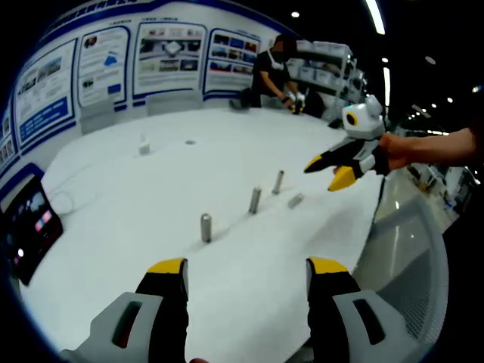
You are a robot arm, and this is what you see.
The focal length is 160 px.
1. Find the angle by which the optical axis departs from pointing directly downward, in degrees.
Roughly 55°
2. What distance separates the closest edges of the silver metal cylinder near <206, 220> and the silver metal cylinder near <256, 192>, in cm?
Roughly 9.6 cm
